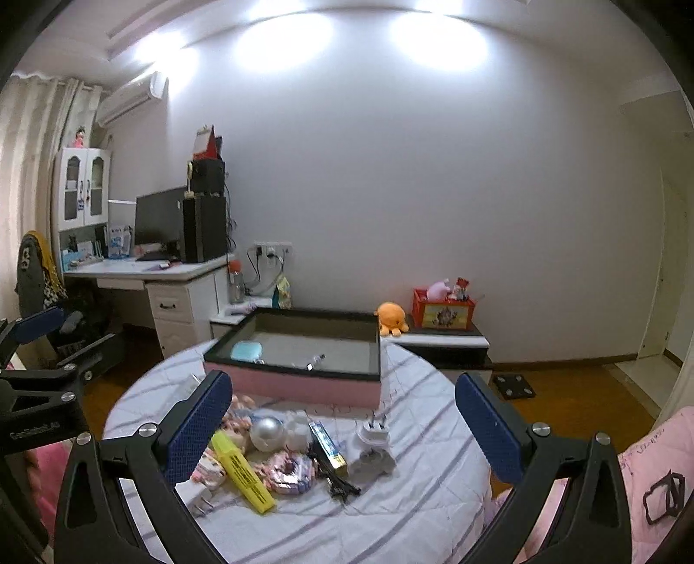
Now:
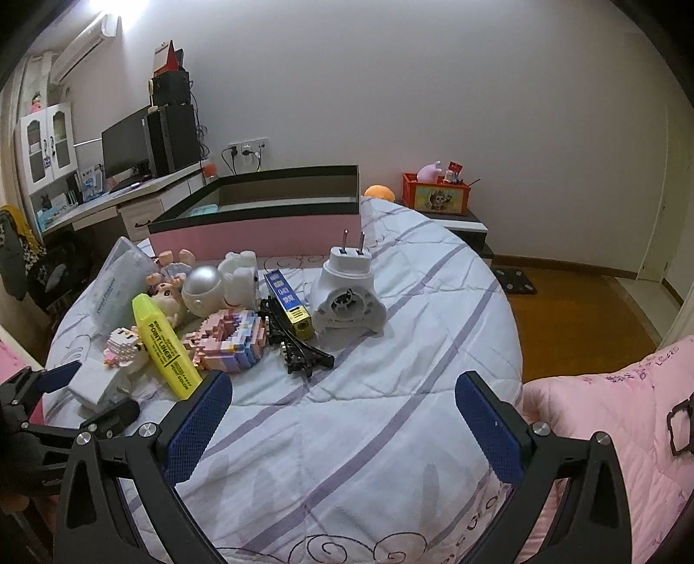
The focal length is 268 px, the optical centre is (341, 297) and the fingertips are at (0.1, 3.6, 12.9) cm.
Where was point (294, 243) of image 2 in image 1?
[328, 396]
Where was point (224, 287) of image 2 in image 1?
[286, 438]
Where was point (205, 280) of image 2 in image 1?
[270, 428]
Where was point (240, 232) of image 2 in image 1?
[286, 383]
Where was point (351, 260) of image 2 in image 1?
[376, 433]
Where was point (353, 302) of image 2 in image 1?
[373, 453]
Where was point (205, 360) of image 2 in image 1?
[275, 486]
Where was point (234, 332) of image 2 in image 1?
[294, 469]
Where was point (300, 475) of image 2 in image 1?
[341, 554]
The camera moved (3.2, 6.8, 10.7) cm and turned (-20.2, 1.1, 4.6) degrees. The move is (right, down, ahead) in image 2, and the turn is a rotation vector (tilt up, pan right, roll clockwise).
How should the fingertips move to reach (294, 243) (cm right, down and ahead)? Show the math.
In image 1: (328, 396)
Lens distortion: too large to triangulate
Depth by eye: about 28.6 cm
Right of the camera: about -5.1 cm
Down from the camera: about -5.9 cm
Offset = (right, down, depth) - fingertips = (-5.1, -5.9, 28.6) - (0.1, 3.6, 12.9) = (-5.2, -9.5, 15.7) cm
If I closed now, would that point be between the fingertips? no
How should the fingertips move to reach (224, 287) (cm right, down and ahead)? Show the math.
In image 1: (286, 438)
Lens distortion: significant, but it mostly cancels in the depth
Without the rotation = (286, 438) rotated by (20.2, -1.1, -4.6) degrees = (294, 336)
Shift in x = 294 - 224 = 70 px
Pixels from centre = 294 - 341 = -47 px
Depth = (focal length * move right - pixels from centre * move ahead) / shift = (268 * 3.2 - (-47) * 10.7) / 70 = (857.6 - (-502.9)) / 70 = 1360.5 / 70 = 19.4 cm
Right of the camera: about -9.1 cm
Down from the camera: about -0.8 cm
Offset = (right, down, depth) - fingertips = (-9.1, -0.8, 19.4) - (0.1, 3.6, 12.9) = (-9.2, -4.4, 6.5) cm
If I closed now, would that point be between the fingertips? no
